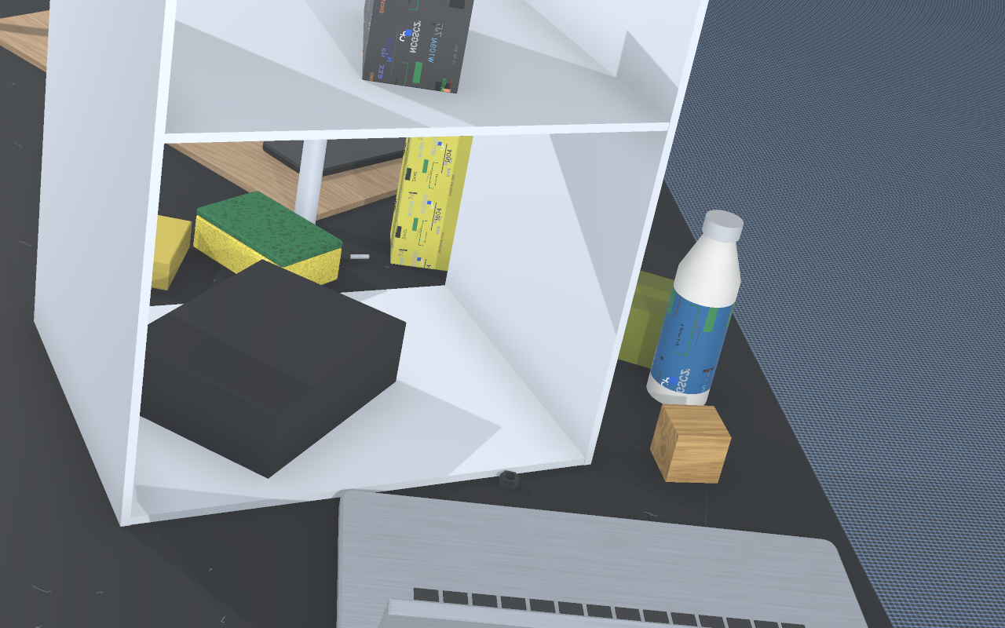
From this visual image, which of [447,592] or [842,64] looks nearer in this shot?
[447,592]

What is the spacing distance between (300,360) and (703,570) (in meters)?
0.320

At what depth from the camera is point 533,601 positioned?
106.6cm

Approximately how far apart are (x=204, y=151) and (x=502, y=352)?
40.9cm

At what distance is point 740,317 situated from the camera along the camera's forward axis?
344.0 cm

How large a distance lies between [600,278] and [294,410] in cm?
24.1

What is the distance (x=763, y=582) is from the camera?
113.1cm

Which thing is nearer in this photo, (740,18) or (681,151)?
(681,151)

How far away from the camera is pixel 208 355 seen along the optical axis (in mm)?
1159

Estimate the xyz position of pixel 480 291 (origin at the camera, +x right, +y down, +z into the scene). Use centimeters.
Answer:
(-1.9, -1.9, 137.0)

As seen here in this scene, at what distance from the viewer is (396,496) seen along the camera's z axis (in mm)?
1140

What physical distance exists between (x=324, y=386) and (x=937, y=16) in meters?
4.860

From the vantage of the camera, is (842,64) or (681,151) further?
(842,64)

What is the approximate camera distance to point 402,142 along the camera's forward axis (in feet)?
5.426

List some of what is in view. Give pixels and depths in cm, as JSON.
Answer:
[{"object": "block", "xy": [690, 443], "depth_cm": 122.4}, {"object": "nut", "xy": [509, 480], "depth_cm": 119.0}]

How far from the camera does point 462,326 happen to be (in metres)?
1.372

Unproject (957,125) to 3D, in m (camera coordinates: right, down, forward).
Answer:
(1.302, -0.540, 4.713)

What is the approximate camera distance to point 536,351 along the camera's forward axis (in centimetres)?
129.0
